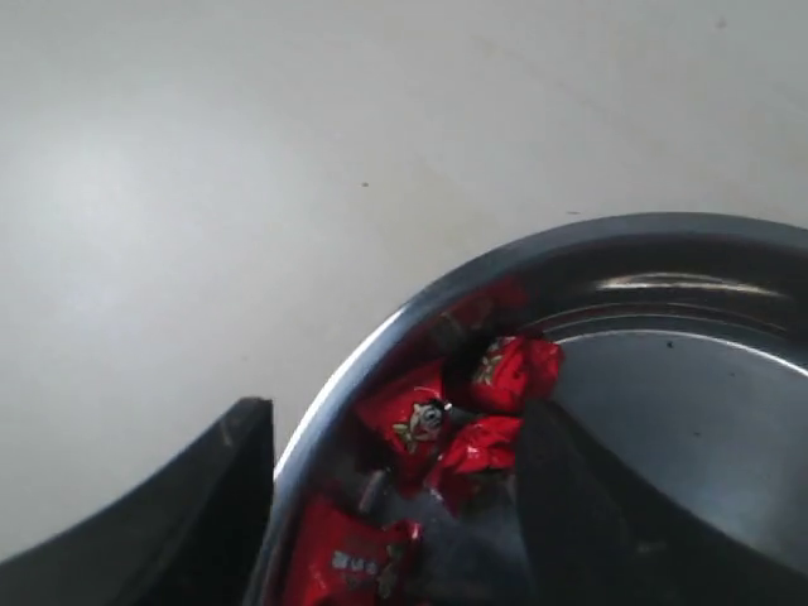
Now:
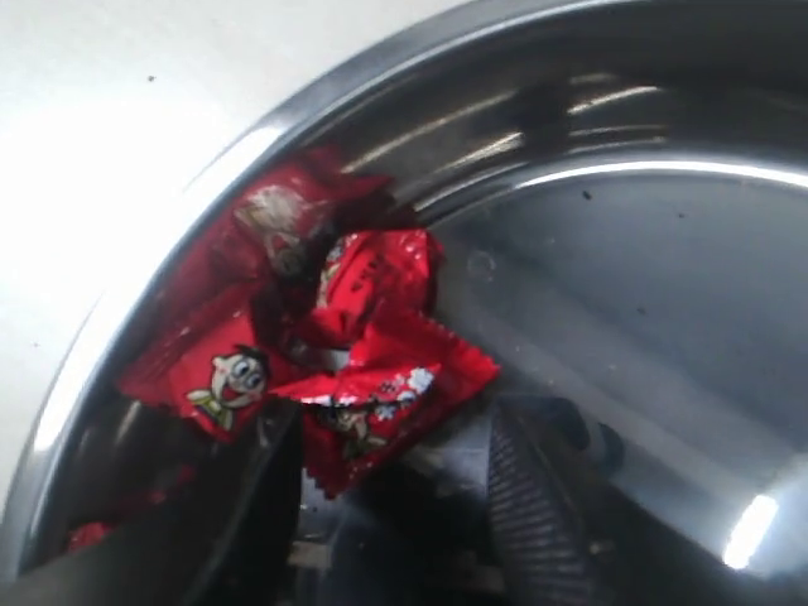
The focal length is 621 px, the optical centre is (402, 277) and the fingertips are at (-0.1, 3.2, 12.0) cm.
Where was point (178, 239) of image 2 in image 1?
[410, 326]
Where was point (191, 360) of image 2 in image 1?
[400, 403]
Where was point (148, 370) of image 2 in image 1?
[374, 403]
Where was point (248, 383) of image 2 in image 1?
[431, 425]
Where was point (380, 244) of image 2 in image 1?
[528, 348]
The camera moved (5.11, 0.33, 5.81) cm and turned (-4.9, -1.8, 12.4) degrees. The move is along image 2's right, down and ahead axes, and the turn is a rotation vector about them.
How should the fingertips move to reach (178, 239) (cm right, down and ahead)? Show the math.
Match in image 1: (410, 326)
Lens distortion: small
Corrected for the turn = (410, 326) rotated by (4.9, 1.8, -12.4) degrees = (434, 268)
Shift in x = 434 - 178 = 256 px
Pixels from centre = 434 - 402 = 32 px
Depth = (focal length * move right - pixels from centre * move ahead) / shift = (621 * 5.11 - 32 * 5.81) / 256 = (3173.31 - 185.92) / 256 = 2987.39 / 256 = 11.7 cm
Right of the camera = (x - centre x) * depth / focal length = (178 - 402) * 11.7 / 621 = -4.2 cm
Down from the camera = (y - centre y) * depth / focal length = (239 - 277) * 11.7 / 621 = -0.7 cm
From the fingertips = (right, down, depth) - fingertips = (-4.2, -0.7, 11.7) - (-0.1, 3.2, 12.0) = (-4.1, -3.9, -0.3) cm
Between the fingers? no
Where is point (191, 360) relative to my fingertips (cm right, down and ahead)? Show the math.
Match in image 1: (400, 403)
Lens distortion: small
Corrected for the turn = (400, 403) rotated by (4.9, 1.8, -12.4) degrees = (440, 344)
Shift in x = 440 - 191 = 249 px
Pixels from centre = 440 - 402 = 38 px
Depth = (focal length * move right - pixels from centre * move ahead) / shift = (621 * 5.11 - 38 * 5.81) / 249 = (3173.31 - 220.78) / 249 = 2952.53 / 249 = 11.9 cm
Right of the camera = (x - centre x) * depth / focal length = (191 - 402) * 11.9 / 621 = -4.0 cm
Down from the camera = (y - centre y) * depth / focal length = (360 - 277) * 11.9 / 621 = 1.6 cm
From the fingertips = (right, down, depth) - fingertips = (-4.0, 1.6, 11.9) - (-0.1, 3.2, 12.0) = (-3.9, -1.6, -0.1) cm
Between the fingers? maybe
